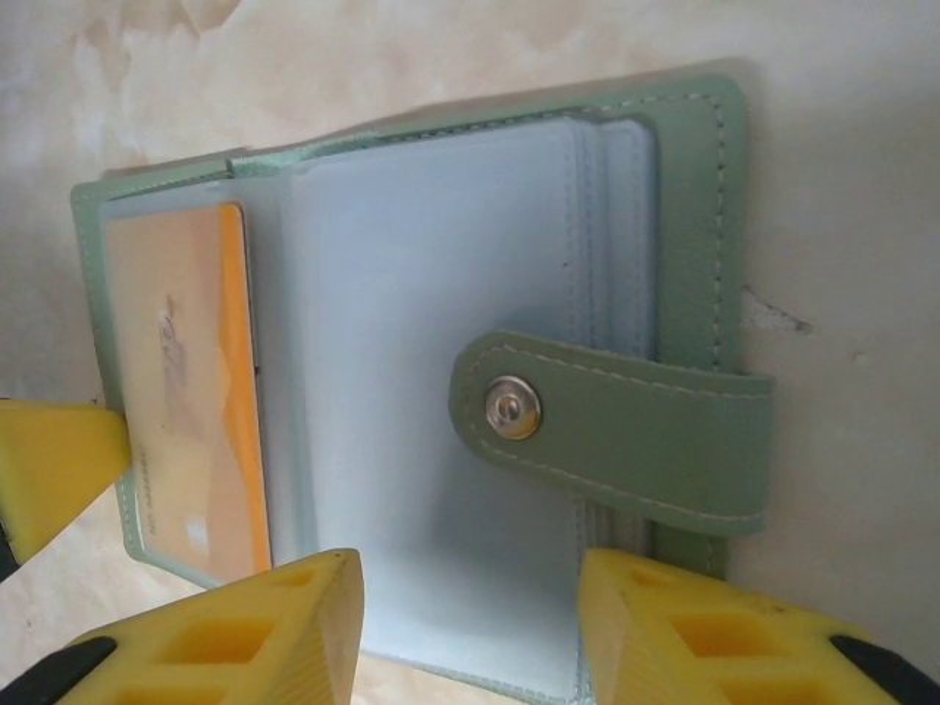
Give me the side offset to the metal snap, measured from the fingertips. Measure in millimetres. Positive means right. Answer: +6
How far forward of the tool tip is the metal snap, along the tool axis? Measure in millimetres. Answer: 6
